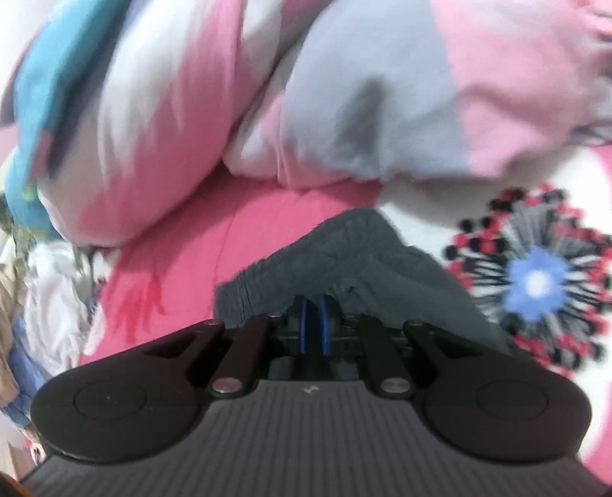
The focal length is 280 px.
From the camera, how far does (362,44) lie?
0.451 ft

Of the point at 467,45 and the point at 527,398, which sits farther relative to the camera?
the point at 467,45

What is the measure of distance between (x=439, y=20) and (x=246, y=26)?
12.5 cm

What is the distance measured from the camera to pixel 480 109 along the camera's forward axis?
11.9 cm

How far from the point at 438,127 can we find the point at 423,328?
106 millimetres

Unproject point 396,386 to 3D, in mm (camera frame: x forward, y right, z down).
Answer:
(55, 19, 33)

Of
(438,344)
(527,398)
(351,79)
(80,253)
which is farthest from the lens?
(80,253)

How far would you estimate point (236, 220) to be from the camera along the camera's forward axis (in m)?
0.300

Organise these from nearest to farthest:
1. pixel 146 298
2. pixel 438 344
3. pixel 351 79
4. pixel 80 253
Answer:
pixel 438 344 → pixel 351 79 → pixel 146 298 → pixel 80 253

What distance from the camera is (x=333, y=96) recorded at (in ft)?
0.518

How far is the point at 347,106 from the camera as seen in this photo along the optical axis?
155mm

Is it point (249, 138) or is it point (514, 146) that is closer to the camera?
point (514, 146)

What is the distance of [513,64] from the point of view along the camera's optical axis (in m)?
0.102

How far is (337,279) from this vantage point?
0.156 meters

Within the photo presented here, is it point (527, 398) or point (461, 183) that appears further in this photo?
point (461, 183)

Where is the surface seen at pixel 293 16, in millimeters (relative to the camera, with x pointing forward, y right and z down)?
(157, -10, -156)

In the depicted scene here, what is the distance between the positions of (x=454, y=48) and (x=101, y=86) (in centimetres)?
25.6

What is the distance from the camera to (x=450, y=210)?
0.189 m

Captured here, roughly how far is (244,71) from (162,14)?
0.283 ft

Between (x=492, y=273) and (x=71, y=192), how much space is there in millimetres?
367

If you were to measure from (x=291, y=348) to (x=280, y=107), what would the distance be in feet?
0.596

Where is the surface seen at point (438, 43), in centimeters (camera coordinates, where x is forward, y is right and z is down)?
(11.5, 7.0, -10.4)

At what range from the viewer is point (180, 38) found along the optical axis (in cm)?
15.0
